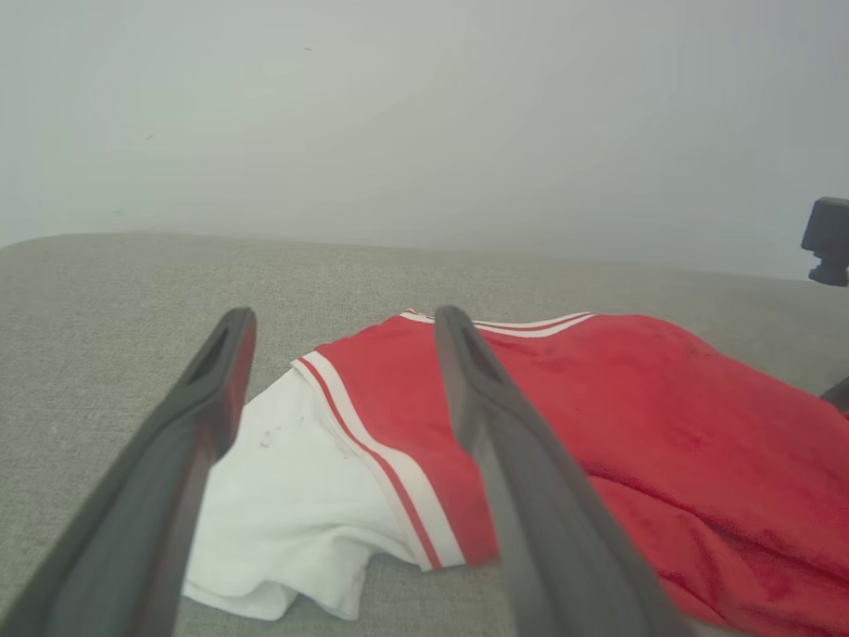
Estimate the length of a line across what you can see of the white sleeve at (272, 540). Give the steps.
Real size ~ 8.0 cm
Opposite edges: (208, 605), (356, 457)
Apparent size = sqrt((356 - 208)**2 + (605 - 457)**2) = 209 px
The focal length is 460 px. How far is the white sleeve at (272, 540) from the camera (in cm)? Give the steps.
Depth = focal length * real size / apparent size = 460 * 8.0 / 209 = 17.6 cm
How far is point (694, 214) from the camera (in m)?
0.631
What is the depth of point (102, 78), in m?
0.548
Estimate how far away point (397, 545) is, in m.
0.182
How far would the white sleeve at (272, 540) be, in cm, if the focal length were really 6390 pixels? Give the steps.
Depth = focal length * real size / apparent size = 6390 * 8.0 / 209 = 244.6 cm
